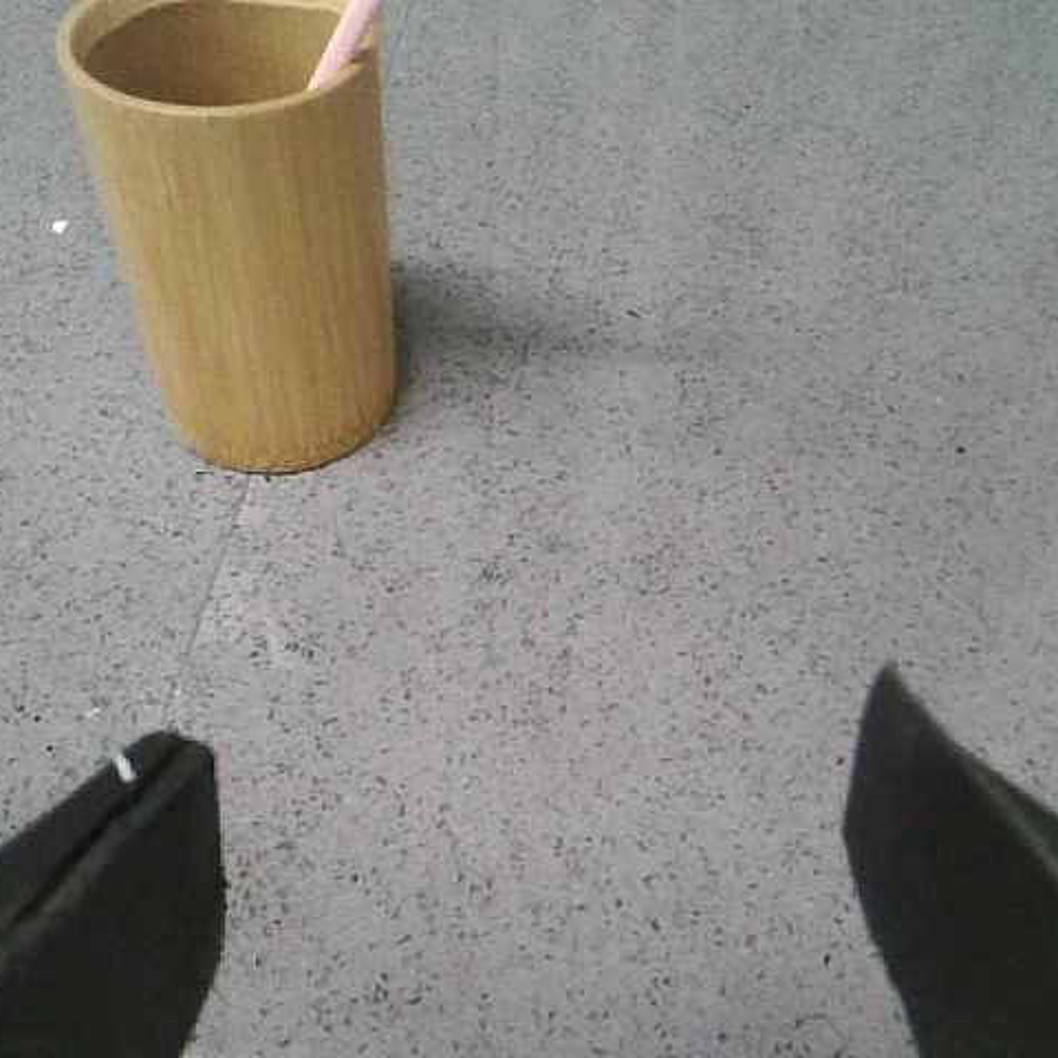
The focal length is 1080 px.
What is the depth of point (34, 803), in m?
0.287
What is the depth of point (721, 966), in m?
0.264
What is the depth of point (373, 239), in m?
0.320
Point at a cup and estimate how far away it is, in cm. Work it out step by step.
Position in the image: (241, 177)
Endpoints: (113, 239), (386, 225)
Span in the image = √((386 - 113)² + (239 - 225)²) = 273 px
Actual span ≈ 7.6 cm
Distance from the camera = focal length × actual span / span in the image = 1080 × 7.6 / 273 = 30.1 cm
